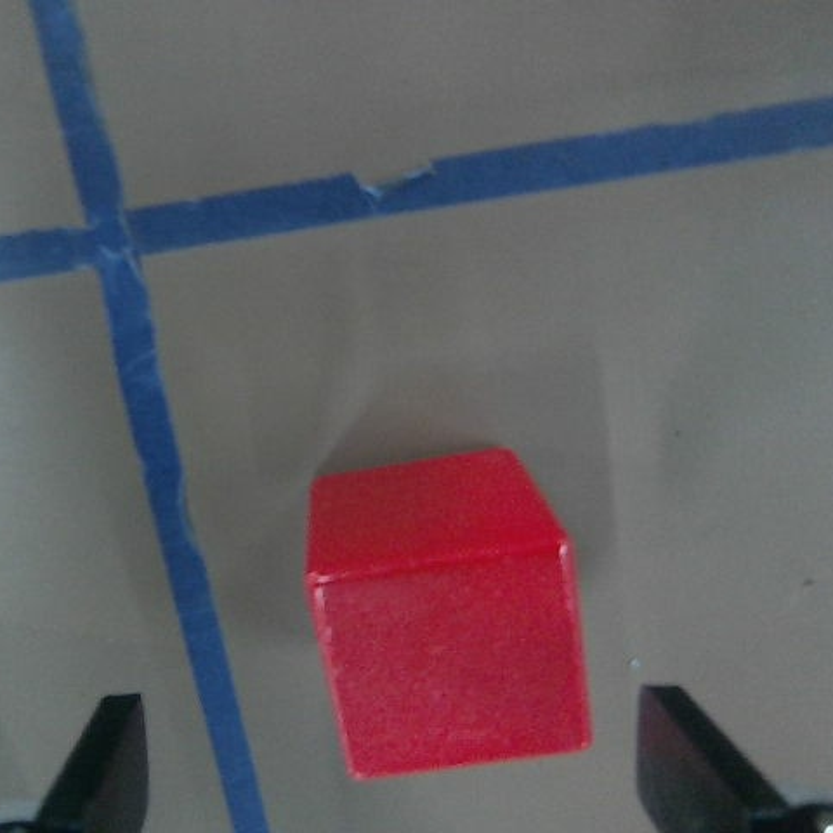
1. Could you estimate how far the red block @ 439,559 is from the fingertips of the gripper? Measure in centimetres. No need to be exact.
Approx. 4 cm.
